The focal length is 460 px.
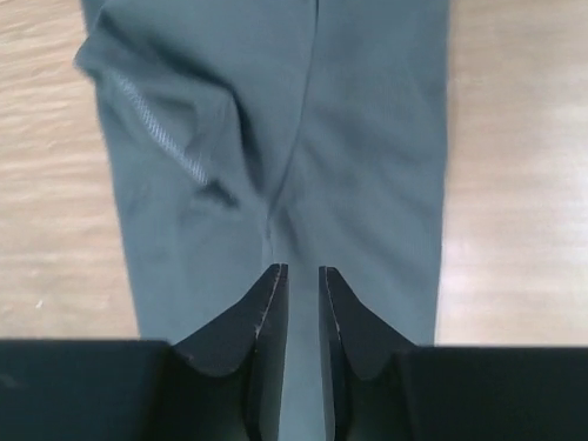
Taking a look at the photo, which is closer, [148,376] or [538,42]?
[148,376]

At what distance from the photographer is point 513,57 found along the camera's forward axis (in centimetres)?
20.0

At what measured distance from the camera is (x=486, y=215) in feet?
0.743

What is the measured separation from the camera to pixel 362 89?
0.226m

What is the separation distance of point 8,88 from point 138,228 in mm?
122

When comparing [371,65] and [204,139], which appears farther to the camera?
[204,139]

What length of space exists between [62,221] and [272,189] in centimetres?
15.9

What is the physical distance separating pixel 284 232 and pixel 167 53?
0.387ft

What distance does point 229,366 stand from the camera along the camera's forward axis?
66mm

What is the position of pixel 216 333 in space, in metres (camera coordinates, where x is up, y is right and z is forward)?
(-0.021, -0.014, 0.087)

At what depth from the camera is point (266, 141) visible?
9.90 inches

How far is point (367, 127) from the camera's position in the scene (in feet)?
0.759

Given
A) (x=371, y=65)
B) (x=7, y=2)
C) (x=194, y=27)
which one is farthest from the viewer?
(x=7, y=2)

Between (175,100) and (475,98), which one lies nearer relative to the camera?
(475,98)

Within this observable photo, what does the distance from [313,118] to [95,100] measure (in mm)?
137

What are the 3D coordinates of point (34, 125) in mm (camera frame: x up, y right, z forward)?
(62, -168, 300)

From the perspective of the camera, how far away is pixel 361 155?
237mm

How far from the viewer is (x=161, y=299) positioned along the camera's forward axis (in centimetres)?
31.2

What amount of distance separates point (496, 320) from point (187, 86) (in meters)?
0.211

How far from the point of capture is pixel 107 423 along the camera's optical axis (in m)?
0.031

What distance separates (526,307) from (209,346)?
0.207 meters

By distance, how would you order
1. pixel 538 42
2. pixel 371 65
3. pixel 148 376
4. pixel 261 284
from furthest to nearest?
pixel 371 65 → pixel 538 42 → pixel 261 284 → pixel 148 376

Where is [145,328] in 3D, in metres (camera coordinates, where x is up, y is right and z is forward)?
(-0.076, -0.104, 0.327)
